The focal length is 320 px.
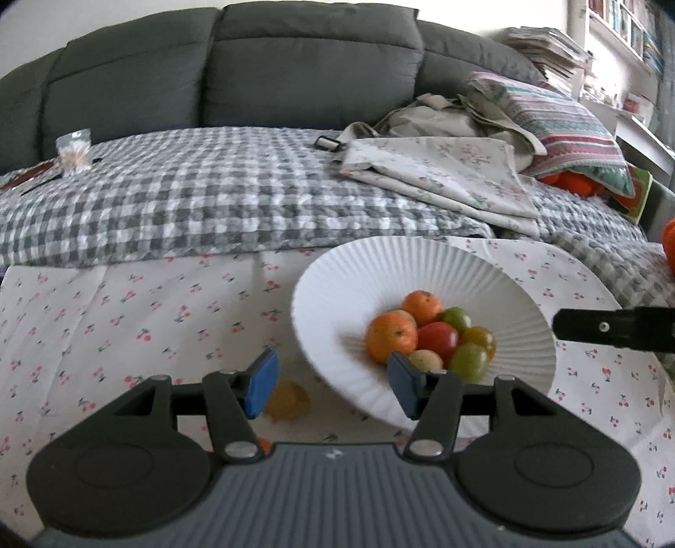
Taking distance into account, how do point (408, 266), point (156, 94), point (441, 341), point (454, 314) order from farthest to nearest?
1. point (156, 94)
2. point (408, 266)
3. point (454, 314)
4. point (441, 341)

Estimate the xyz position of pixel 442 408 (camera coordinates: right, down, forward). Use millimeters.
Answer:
(30, 34, 77)

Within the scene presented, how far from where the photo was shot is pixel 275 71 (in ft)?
2.17

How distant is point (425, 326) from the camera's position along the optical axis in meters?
0.23

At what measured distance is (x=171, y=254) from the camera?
0.31 meters

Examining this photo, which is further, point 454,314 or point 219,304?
point 219,304

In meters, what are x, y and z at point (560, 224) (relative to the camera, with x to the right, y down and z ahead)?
(0.386, -0.101, 0.427)

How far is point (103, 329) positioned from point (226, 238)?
162mm

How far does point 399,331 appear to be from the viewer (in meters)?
0.21

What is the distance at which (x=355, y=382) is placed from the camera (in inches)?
7.23

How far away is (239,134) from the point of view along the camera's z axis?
0.62m

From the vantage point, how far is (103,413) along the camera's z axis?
62 mm

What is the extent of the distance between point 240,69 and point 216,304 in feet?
2.31

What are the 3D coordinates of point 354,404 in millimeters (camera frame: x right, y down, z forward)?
(11, 65, 160)

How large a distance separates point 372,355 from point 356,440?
0.06m

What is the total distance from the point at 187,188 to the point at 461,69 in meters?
0.86

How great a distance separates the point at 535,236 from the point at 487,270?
0.606ft

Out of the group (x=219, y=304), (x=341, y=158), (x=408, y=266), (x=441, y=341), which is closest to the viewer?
(x=441, y=341)

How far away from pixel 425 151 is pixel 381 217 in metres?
0.24

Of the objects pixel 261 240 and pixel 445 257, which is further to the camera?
pixel 261 240

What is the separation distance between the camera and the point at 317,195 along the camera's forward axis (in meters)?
0.36

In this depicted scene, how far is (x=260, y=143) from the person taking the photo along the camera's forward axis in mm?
566

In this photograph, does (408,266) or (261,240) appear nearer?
(408,266)
